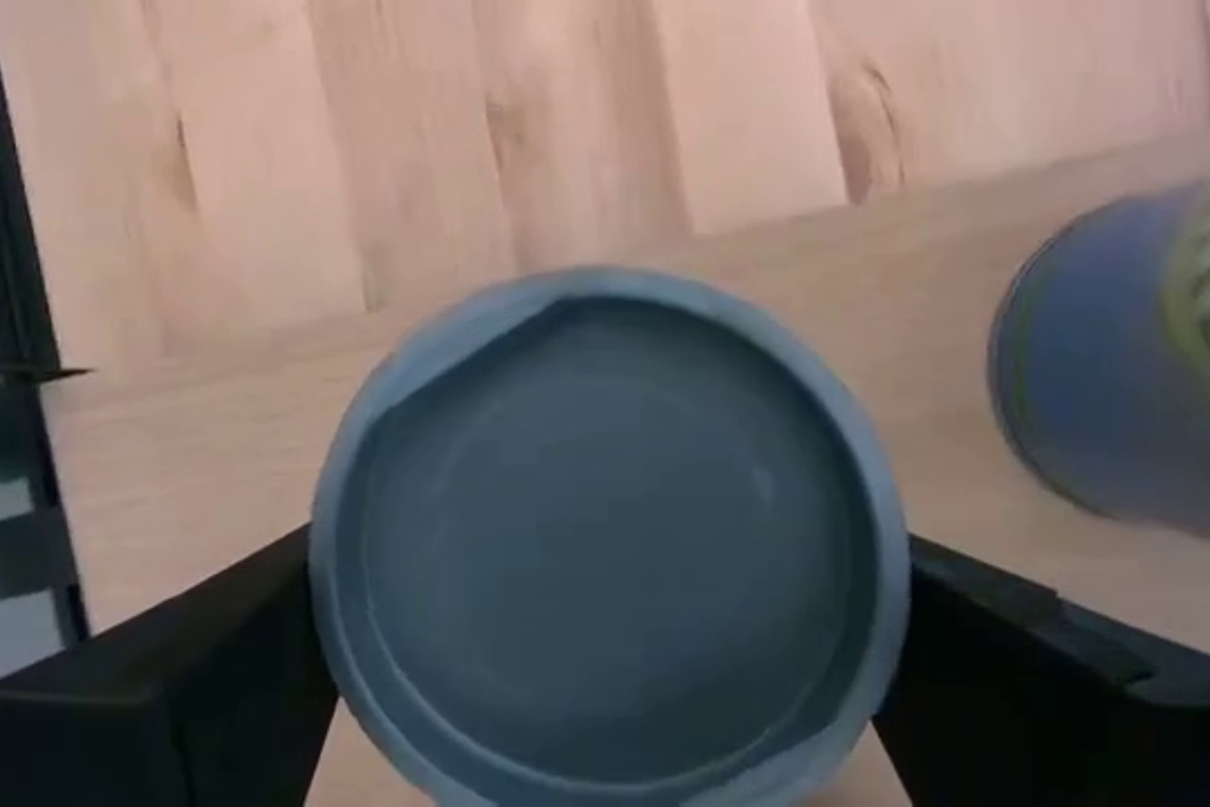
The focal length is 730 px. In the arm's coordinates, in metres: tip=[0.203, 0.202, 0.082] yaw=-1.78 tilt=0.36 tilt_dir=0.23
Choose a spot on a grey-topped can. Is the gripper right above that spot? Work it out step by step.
Grey-topped can: pixel (1121, 359)
Where the gripper would land: (599, 532)
Gap right in the picture ≈ 0.081 m
Gap up in the picture ≈ 0.026 m
Picture right, in the arm's axes = (cos(yaw), sin(yaw)) = (cos(-1.78), sin(-1.78)) = (-0.208, -0.978)
Picture up, in the arm's axes = (-sin(yaw), cos(yaw)) = (0.978, -0.208)
Move = gap right × picture right + gap up × picture up = 0.081 × (-0.208, -0.978) + 0.026 × (0.978, -0.208) = (0.009, -0.085) m
Target = tip + move = (0.203, 0.202) + (0.009, -0.085) = (0.212, 0.117) m
Length of the move = √(0.009² + (-0.085)²) = 0.085 m
Lined up (within 0.02 m)? 0.085 ≥ 0.02, so no
